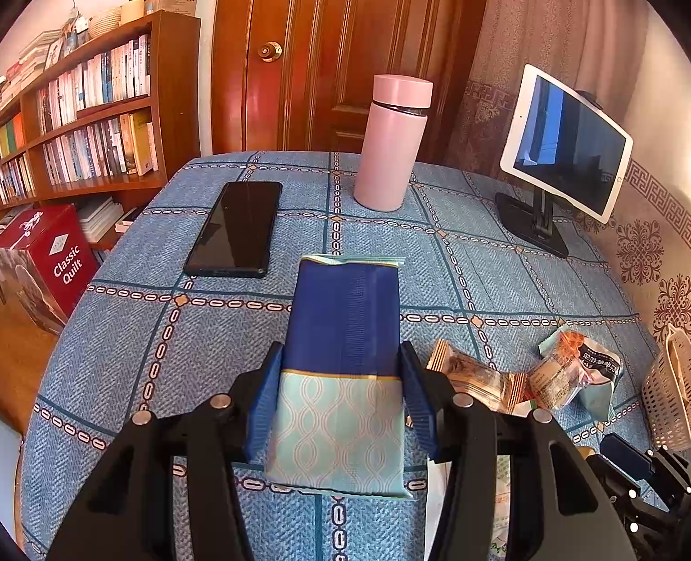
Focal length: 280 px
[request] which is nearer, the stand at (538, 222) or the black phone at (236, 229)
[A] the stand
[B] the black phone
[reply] [B] the black phone
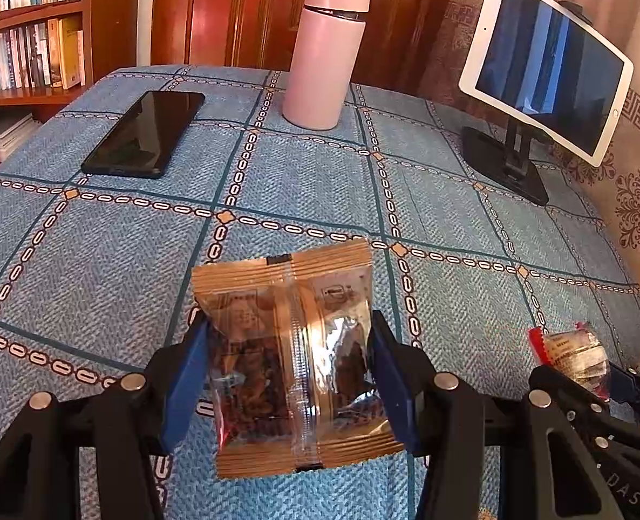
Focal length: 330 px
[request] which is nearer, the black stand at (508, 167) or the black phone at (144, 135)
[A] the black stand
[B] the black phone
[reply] [B] the black phone
